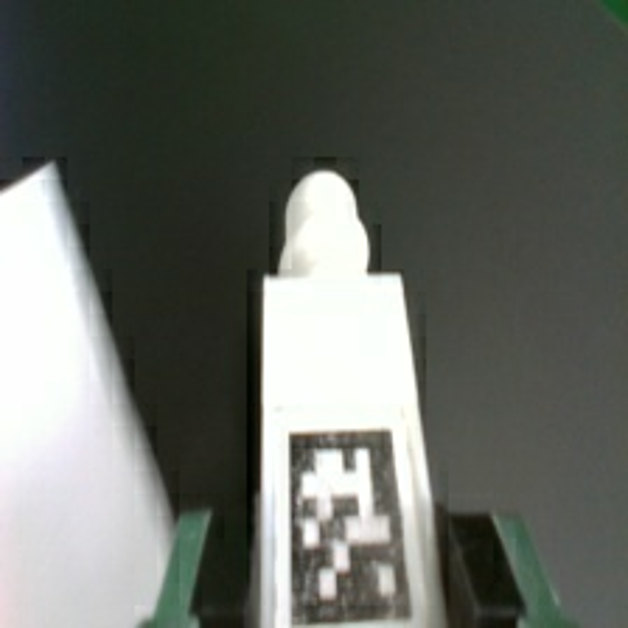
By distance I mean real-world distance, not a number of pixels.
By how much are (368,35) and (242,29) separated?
0.200 feet

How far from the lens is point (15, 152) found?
17.2 cm

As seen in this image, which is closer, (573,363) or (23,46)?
(573,363)

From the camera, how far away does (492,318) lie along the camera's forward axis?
16.4cm

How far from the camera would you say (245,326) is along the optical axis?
154 mm

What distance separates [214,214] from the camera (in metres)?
0.170

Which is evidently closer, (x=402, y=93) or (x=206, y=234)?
(x=206, y=234)

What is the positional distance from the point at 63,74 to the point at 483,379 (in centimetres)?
18.5

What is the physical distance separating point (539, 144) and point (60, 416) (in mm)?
198

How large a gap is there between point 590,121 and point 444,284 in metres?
0.099

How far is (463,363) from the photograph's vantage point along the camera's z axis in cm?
15.6

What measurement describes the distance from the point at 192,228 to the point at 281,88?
59mm

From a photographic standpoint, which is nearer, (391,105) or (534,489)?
(534,489)

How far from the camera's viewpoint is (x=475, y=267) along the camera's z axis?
17.1cm

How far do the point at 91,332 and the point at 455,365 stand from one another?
0.406 ft

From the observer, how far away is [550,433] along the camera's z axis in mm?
149

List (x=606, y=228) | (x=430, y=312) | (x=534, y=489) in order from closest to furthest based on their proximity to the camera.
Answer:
(x=534, y=489) → (x=430, y=312) → (x=606, y=228)

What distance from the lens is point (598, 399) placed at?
0.508ft

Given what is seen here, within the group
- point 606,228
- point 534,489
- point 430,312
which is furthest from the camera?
point 606,228

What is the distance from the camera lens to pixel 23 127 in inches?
6.99

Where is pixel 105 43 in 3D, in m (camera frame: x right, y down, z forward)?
(-0.096, -0.067, 0.200)

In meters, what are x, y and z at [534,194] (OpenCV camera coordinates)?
(0.091, -0.027, 0.188)

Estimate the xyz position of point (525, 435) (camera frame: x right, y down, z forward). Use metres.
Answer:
(0.069, 0.024, 0.148)
